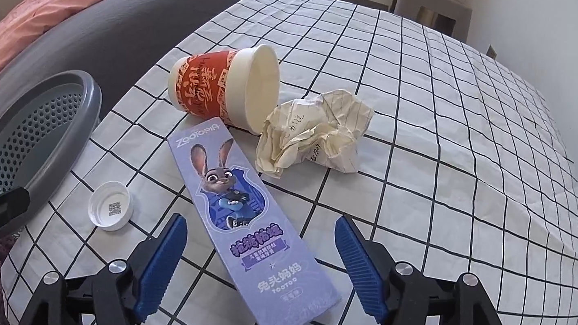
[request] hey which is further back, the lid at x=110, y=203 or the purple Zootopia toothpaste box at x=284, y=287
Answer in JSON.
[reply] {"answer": "lid"}
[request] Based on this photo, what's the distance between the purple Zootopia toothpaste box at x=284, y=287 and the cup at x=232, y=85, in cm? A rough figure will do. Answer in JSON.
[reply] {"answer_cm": 13}
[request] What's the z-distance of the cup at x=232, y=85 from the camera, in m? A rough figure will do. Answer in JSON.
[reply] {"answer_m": 0.17}
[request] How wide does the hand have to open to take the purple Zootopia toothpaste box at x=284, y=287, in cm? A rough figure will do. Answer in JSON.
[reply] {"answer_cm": 4}
